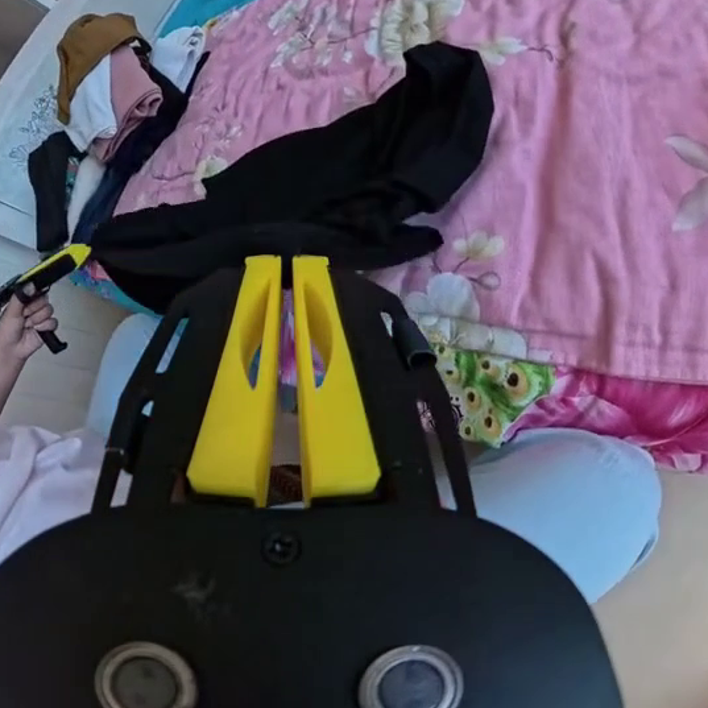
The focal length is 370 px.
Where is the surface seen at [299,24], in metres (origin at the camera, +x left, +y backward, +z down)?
(0.071, -0.465, -0.560)

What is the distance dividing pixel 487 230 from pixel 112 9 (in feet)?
5.17

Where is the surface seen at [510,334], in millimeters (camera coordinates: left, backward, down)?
(-116, -266, -10)

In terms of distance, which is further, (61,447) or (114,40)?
(114,40)

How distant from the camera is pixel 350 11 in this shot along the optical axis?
406 millimetres

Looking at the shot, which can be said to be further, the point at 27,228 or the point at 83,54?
the point at 27,228

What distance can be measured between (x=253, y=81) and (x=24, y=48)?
1.04 meters

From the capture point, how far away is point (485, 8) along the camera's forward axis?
0.923 feet

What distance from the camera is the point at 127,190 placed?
0.68 m

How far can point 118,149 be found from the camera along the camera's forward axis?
1.948ft

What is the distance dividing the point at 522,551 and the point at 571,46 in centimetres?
38.5

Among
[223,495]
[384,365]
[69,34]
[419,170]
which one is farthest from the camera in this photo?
[69,34]

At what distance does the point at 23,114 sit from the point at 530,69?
1386mm

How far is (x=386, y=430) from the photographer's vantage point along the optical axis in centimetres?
7.5

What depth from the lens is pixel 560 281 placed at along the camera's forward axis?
0.794 ft

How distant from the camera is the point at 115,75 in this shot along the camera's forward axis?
1.590ft

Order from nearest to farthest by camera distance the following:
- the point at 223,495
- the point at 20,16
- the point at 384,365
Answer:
the point at 223,495 < the point at 384,365 < the point at 20,16

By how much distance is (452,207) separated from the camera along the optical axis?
0.940 ft

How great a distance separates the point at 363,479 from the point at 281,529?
19mm

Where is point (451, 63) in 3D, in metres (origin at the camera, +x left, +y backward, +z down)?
(-0.103, -0.266, -0.253)

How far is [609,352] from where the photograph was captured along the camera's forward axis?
0.741 feet

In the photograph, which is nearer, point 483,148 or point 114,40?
point 483,148

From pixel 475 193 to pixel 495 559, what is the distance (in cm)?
28.4
